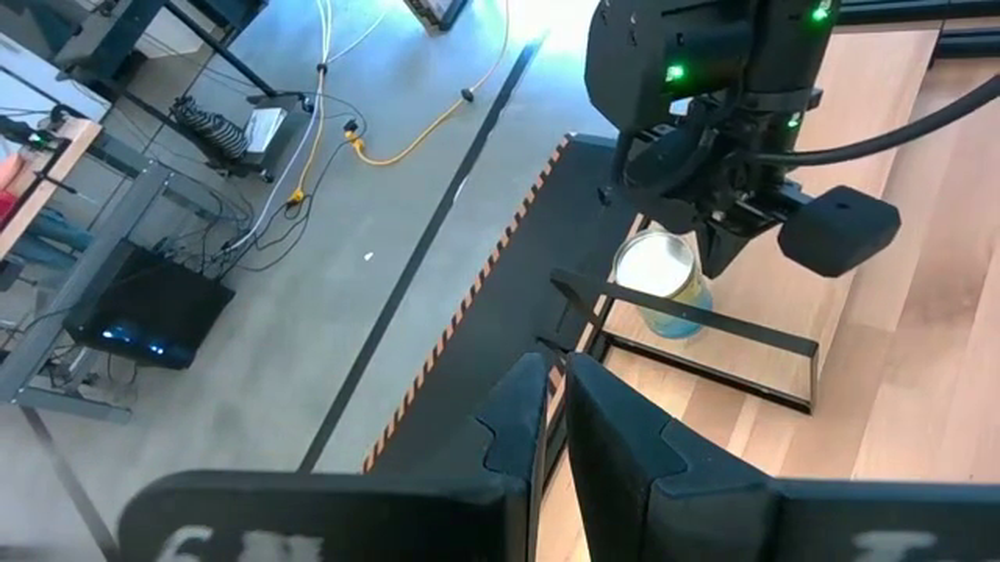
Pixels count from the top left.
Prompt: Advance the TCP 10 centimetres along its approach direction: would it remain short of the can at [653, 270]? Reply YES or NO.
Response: YES.

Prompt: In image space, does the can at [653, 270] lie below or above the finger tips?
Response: Above.

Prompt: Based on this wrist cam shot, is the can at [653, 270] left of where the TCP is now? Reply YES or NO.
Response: NO.

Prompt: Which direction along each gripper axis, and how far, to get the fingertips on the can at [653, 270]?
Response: 11.5 centimetres right, then 7.8 centimetres down, then 31.0 centimetres forward.

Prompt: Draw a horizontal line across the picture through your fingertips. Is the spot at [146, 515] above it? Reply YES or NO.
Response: NO.

